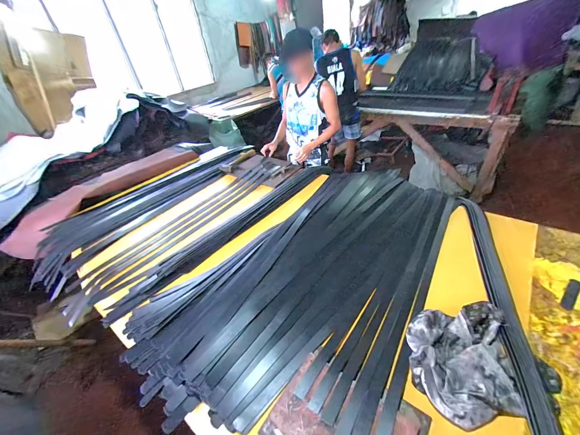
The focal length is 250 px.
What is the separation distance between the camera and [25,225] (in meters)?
1.31

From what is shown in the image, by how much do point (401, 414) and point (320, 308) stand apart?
0.983 feet

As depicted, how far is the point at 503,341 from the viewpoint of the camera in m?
0.65

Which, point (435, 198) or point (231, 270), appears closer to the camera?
point (231, 270)

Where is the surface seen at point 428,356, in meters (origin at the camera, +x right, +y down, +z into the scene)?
(0.341, 0.342, 0.626)

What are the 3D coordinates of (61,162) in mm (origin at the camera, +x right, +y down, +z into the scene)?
(-1677, -404, 1869)

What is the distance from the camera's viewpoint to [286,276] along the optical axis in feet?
2.71

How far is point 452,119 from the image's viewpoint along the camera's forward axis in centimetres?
201.7

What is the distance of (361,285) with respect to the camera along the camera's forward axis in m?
0.80

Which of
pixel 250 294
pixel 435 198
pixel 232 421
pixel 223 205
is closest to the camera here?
pixel 232 421

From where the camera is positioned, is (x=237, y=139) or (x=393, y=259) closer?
(x=393, y=259)

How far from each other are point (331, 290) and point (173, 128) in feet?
7.15

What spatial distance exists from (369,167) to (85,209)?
2.44 m

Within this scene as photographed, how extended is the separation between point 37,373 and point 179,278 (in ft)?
3.86

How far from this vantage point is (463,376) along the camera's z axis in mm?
569

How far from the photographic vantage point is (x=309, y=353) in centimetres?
68.0

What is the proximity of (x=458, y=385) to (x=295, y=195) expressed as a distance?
3.150 ft

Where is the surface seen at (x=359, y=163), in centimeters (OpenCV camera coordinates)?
(75.0, -58.3, 275.4)

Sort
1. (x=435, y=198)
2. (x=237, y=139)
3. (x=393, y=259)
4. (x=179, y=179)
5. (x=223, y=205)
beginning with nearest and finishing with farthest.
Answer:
(x=393, y=259) → (x=435, y=198) → (x=223, y=205) → (x=179, y=179) → (x=237, y=139)

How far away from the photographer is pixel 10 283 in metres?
1.74

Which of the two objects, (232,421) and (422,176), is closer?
(232,421)

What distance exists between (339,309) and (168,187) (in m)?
1.24

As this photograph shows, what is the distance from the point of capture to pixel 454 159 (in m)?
2.12
